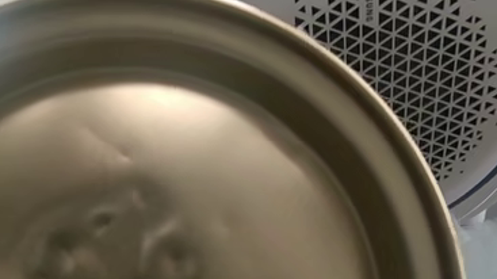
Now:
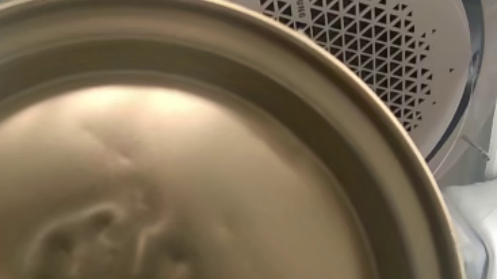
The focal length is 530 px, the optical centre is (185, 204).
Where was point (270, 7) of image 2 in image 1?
[337, 7]
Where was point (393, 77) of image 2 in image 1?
[457, 93]
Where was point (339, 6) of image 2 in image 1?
[409, 12]
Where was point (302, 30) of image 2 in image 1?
[366, 34]
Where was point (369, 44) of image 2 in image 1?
[435, 55]
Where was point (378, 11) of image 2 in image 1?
[449, 22]
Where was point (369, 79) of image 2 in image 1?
[431, 91]
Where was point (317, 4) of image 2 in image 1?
[386, 9]
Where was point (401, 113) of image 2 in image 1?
[461, 130]
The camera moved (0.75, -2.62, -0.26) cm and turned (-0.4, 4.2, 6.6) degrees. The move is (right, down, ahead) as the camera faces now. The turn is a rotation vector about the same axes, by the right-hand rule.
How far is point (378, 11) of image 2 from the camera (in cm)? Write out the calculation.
Match in image 1: (449, 22)
Lens distortion: small
Without the rotation = (449, 22) rotated by (0.4, -4.2, -6.6) degrees = (381, -3)
Disparity in y = -3 - 11 = -14 px
Pixels from centre = -3 - 204 = -207 px
Depth = (focal length * move down - pixels from centre * move ahead) / disparity = (530 * (-2.62) - (-207) * (-0.26)) / (-14) = (-1388.6 - 53.82) / (-14) = -1442.42 / (-14) = 103.0 cm
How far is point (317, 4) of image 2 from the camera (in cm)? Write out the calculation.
Match in image 1: (386, 9)
Lens distortion: small
Without the rotation = (386, 9) rotated by (0.4, -4.2, -6.6) degrees = (320, -10)
Disparity in y = -10 - 4 = -14 px
Pixels from centre = -10 - 204 = -214 px
Depth = (focal length * move down - pixels from centre * move ahead) / disparity = (530 * (-2.62) - (-214) * (-0.26)) / (-14) = (-1388.6 - 55.64) / (-14) = -1444.24 / (-14) = 103.2 cm
